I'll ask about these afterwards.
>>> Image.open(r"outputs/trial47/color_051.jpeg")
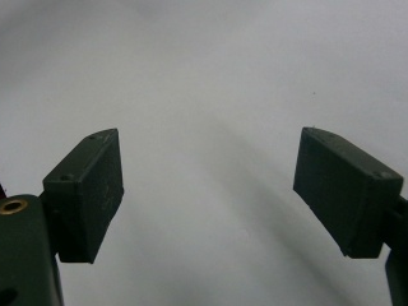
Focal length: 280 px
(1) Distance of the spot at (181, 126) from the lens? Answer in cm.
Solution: about 17.9 cm
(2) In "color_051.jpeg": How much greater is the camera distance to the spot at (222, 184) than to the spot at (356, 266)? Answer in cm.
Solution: about 3.4 cm
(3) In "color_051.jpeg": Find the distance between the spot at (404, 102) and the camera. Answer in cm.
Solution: about 14.6 cm
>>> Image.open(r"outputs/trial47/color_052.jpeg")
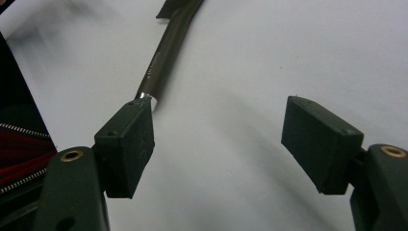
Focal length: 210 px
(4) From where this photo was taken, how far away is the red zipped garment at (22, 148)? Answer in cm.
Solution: about 22.6 cm
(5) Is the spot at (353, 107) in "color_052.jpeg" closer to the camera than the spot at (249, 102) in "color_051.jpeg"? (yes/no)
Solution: yes
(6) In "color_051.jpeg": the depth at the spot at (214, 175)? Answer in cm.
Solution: about 15.8 cm
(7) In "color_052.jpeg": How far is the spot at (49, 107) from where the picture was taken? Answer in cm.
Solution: about 24.0 cm
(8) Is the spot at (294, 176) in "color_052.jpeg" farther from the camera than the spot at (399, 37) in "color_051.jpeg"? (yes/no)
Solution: no
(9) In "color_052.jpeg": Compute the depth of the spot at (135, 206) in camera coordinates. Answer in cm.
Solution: about 15.4 cm
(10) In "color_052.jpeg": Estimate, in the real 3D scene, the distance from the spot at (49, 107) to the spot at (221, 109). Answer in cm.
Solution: about 20.7 cm
